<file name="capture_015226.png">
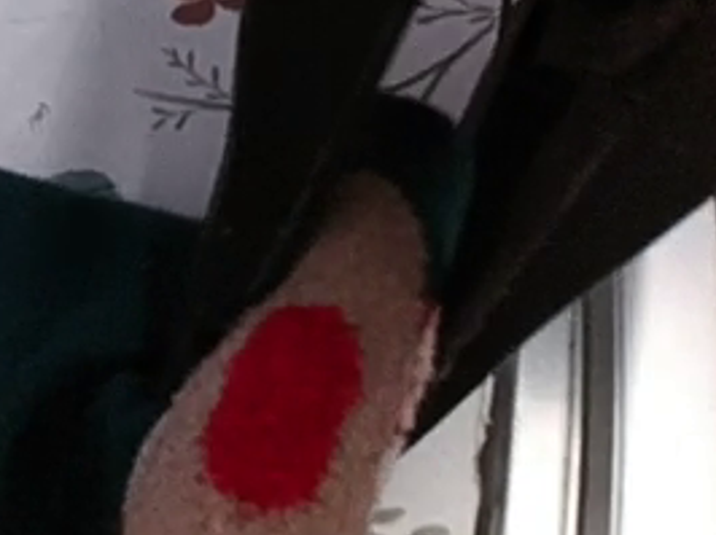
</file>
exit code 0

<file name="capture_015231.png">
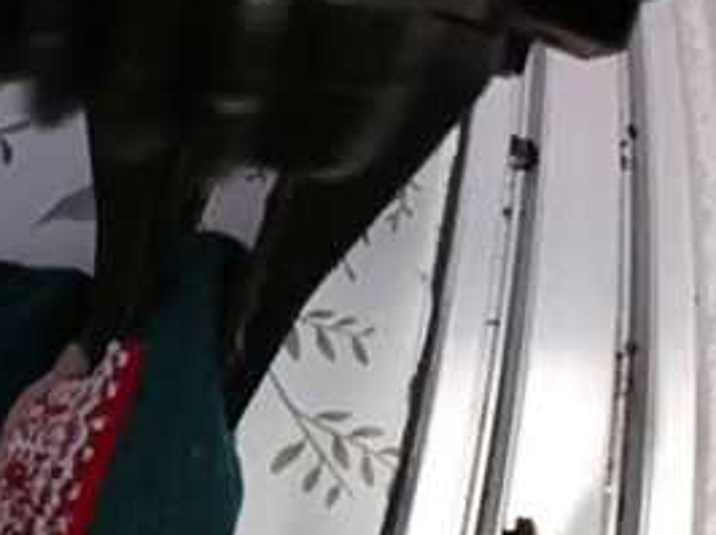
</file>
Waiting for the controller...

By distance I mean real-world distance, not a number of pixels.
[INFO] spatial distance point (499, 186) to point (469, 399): 5.6 cm
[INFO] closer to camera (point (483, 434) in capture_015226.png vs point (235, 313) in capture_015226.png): point (235, 313) in capture_015226.png
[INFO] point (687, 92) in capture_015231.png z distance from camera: 24.4 cm
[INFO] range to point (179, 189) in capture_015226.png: 14.5 cm
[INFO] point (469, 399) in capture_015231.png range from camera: 18.6 cm
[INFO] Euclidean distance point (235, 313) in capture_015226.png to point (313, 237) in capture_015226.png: 1.2 cm
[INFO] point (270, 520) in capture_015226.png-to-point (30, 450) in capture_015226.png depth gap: 3.9 cm
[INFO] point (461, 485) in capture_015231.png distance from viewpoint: 17.6 cm
